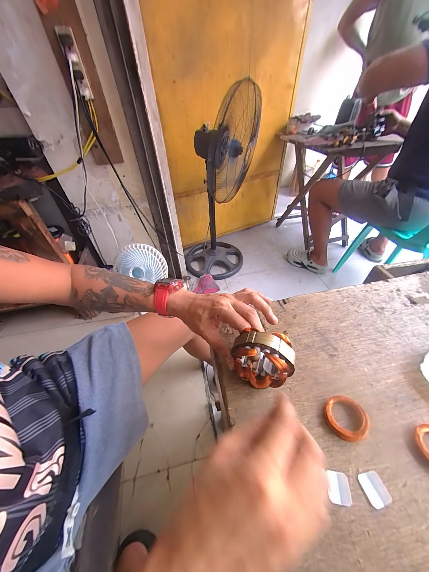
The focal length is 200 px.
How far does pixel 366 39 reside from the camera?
4.368 feet

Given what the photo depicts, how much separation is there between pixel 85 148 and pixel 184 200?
79.6 centimetres

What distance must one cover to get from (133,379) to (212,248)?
3.787 feet

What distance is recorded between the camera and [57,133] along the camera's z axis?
2.229ft

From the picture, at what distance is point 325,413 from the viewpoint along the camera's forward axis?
0.819 ft

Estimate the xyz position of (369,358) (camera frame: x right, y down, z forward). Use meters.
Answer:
(0.225, 0.105, 0.294)

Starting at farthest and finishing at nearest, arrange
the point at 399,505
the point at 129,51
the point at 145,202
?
the point at 145,202 → the point at 129,51 → the point at 399,505

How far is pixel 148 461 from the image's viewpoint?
0.600 metres

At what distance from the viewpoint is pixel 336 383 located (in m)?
0.274

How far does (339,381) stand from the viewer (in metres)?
0.275

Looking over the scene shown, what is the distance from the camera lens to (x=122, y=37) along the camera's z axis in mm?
576

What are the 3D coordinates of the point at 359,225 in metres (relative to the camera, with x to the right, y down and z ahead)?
(1.035, -0.428, 1.440)

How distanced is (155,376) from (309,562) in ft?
2.299

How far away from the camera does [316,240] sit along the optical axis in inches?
53.08

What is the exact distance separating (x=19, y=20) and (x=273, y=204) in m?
1.577

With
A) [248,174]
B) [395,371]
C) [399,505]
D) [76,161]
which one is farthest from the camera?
[248,174]

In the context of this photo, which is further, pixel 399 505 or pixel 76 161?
pixel 76 161

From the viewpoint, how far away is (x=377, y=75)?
0.695 meters

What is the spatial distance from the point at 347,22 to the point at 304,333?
6.322 feet

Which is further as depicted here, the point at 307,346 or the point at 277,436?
the point at 307,346

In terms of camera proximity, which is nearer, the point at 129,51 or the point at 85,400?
the point at 85,400

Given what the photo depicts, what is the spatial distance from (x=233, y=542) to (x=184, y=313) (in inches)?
9.26

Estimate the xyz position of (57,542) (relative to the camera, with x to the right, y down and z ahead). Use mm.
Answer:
(-201, 328, 258)
